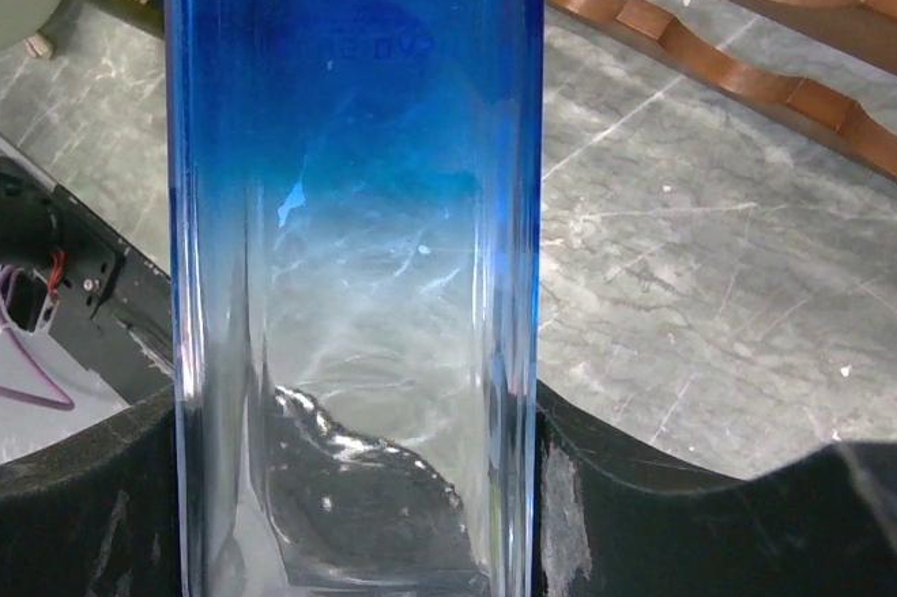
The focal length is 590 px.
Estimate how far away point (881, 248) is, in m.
0.30
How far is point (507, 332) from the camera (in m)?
0.10
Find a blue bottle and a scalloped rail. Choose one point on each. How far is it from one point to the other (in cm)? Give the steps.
Blue bottle: pixel (353, 75), depth ~ 9.8 cm
Scalloped rail: pixel (822, 113), depth ~ 27.9 cm
Gap in the image plane ~ 21.7 cm
Depth gap = 27.9 - 9.8 = 18.1 cm
Distance = sqrt(gap in the image plane**2 + depth gap**2) = sqrt(21.7**2 + 18.1**2) = 28.3 cm
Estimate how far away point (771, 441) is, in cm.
32.5
